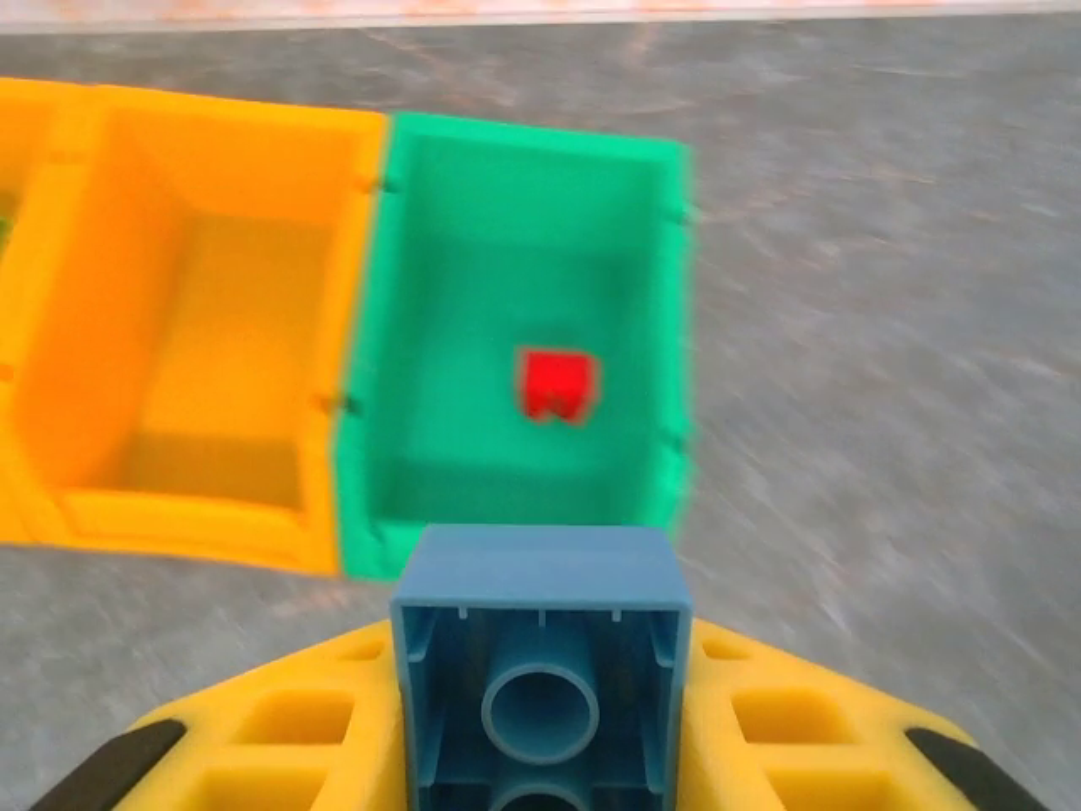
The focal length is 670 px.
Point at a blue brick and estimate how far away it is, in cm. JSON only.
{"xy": [543, 637], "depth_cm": 7.7}
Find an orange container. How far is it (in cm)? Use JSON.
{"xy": [174, 350], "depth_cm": 31.2}
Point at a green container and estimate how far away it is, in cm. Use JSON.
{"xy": [524, 237], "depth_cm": 31.7}
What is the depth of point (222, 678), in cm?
27.7
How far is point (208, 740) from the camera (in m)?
0.060
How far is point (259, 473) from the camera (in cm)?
29.8
